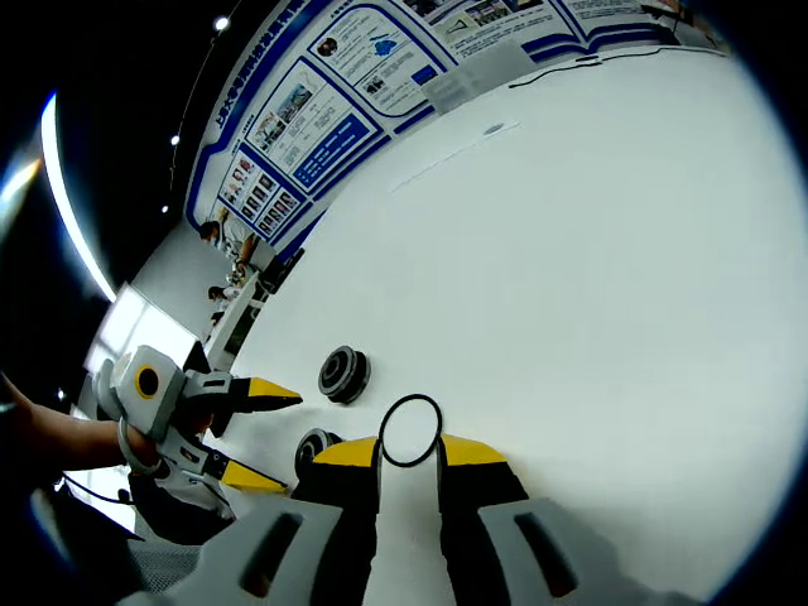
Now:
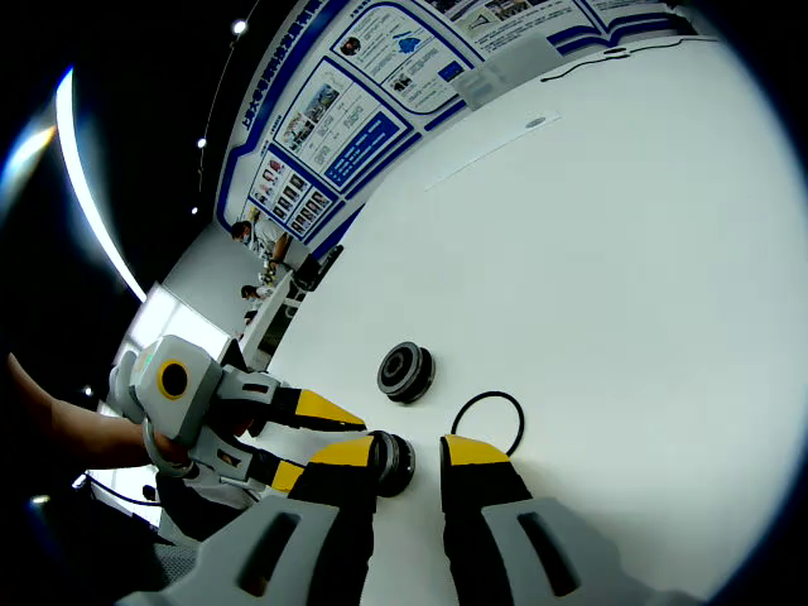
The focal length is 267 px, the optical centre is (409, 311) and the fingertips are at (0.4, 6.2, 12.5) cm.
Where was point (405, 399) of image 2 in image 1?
[343, 400]
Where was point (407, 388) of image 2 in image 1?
[342, 389]
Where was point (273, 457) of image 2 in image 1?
[224, 457]
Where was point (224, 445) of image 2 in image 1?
[186, 443]
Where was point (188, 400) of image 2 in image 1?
[159, 399]
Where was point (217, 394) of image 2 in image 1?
[182, 394]
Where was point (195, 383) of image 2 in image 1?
[164, 385]
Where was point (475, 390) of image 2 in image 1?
[402, 392]
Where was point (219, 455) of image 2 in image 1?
[181, 452]
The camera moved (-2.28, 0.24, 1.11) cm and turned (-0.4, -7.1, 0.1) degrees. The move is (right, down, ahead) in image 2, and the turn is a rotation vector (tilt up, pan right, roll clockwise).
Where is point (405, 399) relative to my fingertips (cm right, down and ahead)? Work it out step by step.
In image 1: (343, 400)
Lens distortion: too large to triangulate
Depth ≈ 17.8 cm
Right of the camera ≈ -0.2 cm
Down from the camera ≈ 6.1 cm
From the fingertips = (right, down, depth) - fingertips = (-0.2, 6.1, 17.8) - (0.4, 6.2, 12.5) = (-0.6, -0.1, 5.3) cm
Would the fingertips close on that exact spot? no
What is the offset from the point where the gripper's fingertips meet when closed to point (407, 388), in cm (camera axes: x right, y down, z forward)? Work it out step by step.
In image 1: (342, 389)
Lens distortion: too large to triangulate
Depth ≈ 17.1 cm
Right of the camera ≈ -0.1 cm
Down from the camera ≈ 5.1 cm
From the fingertips = (right, down, depth) - fingertips = (-0.1, 5.1, 17.1) - (0.4, 6.2, 12.5) = (-0.5, -1.1, 4.6) cm
Would the fingertips close on that exact spot? no
